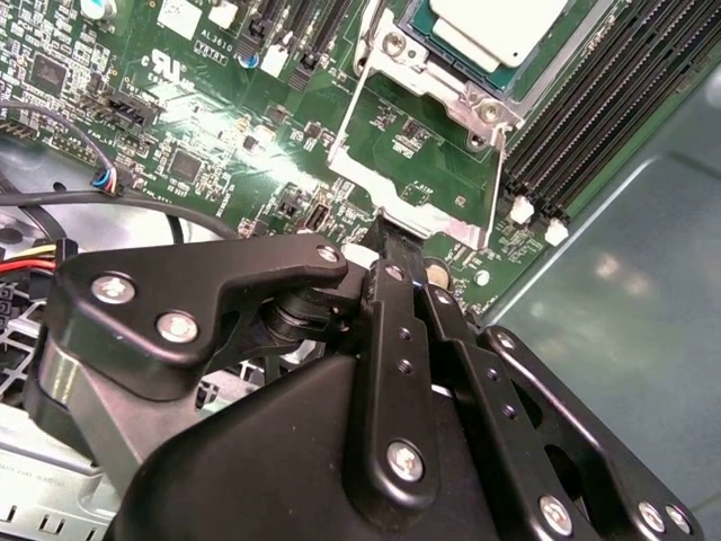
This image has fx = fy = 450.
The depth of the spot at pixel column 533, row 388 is 10.9 centimetres.
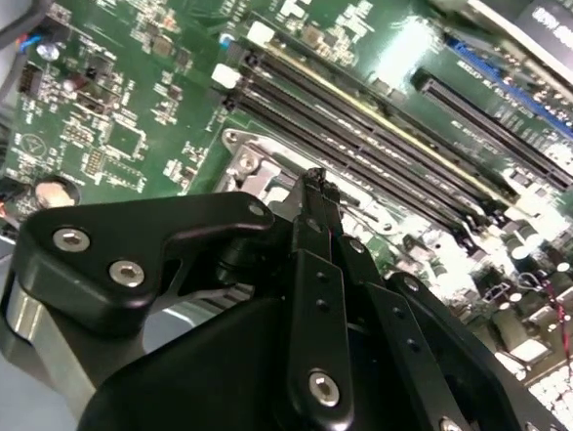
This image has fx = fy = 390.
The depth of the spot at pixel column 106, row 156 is 19.5 centimetres.
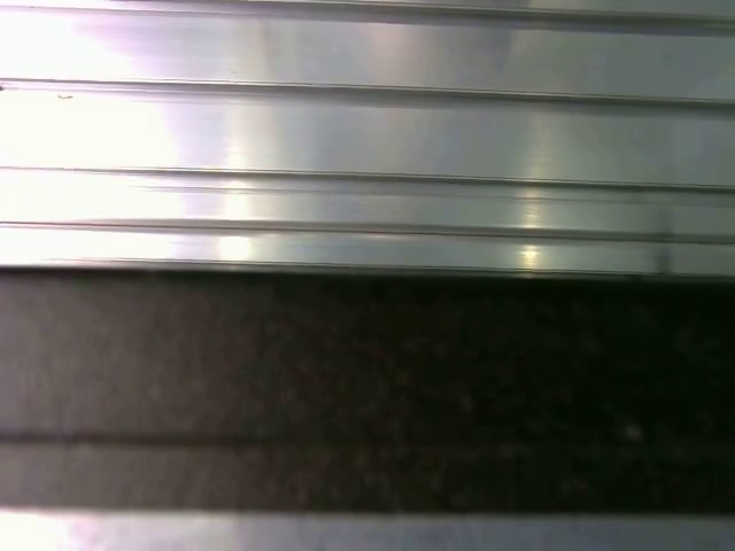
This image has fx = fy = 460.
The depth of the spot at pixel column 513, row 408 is 15.5 centimetres.
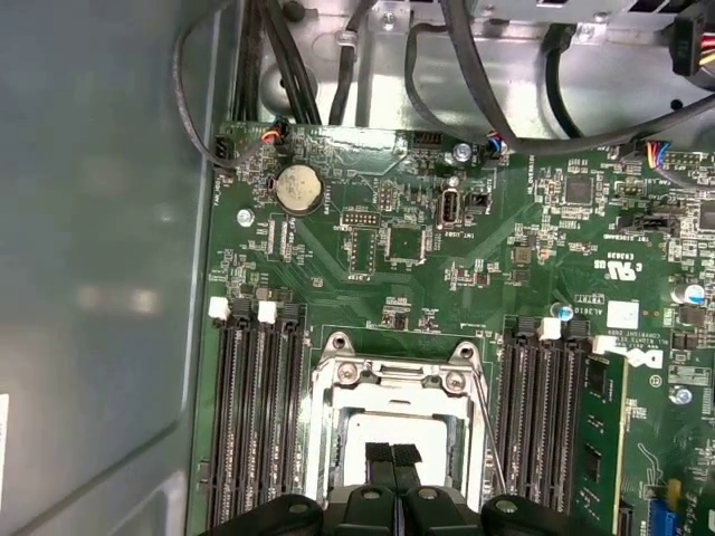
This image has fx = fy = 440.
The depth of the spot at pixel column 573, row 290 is 19.2 centimetres.
